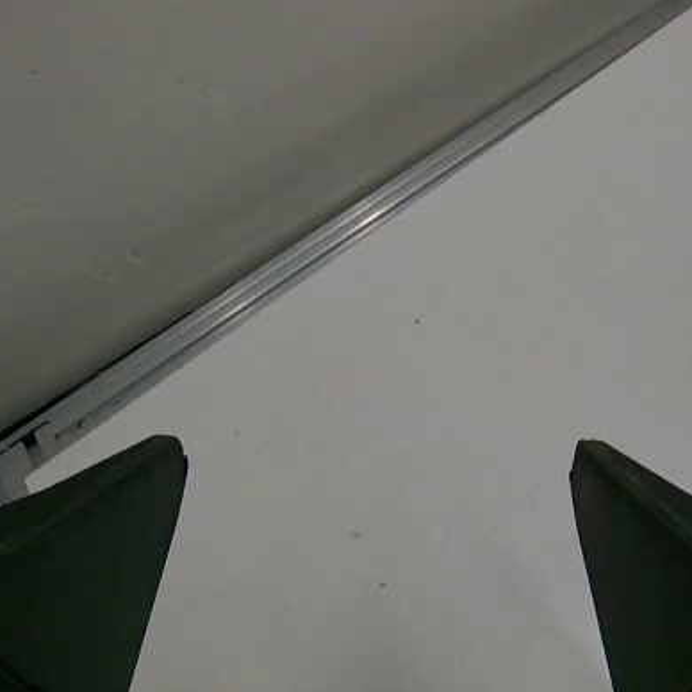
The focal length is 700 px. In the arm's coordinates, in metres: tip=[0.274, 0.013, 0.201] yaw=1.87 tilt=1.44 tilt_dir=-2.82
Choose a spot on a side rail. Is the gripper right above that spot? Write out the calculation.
Side rail: pixel (359, 229)
Spot straight below the gripper: (449, 635)
Offset right in the image: about -0.051 m
Offset up in the image: about 0.253 m
Image right, in the arm's axes = (cos(yaw), sin(yaw)) = (cos(1.87), sin(1.87)) = (-0.295, 0.956)
Image up, in the arm's axes = (-sin(yaw), cos(yaw)) = (-0.956, -0.295)
Move = offset right * image right + offset up * image up = -0.051 * (-0.295, 0.956) + 0.253 * (-0.956, -0.295) = (-0.227, -0.123) m
Target = tip + move = (0.274, 0.013) + (-0.227, -0.123) = (0.047, -0.110) m
Distance to move = sqrt((-0.227)^2 + (-0.123)^2) = 0.258 m
Lined up (within 0.02 m)? 0.258 >= 0.02, so no
